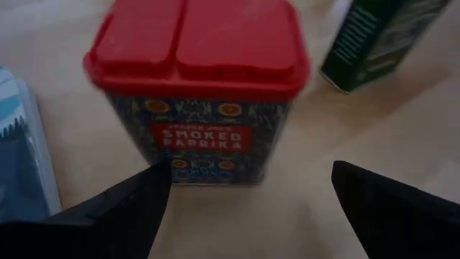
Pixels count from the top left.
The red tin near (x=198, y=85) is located 0.06 m from the end effector's fingertips.
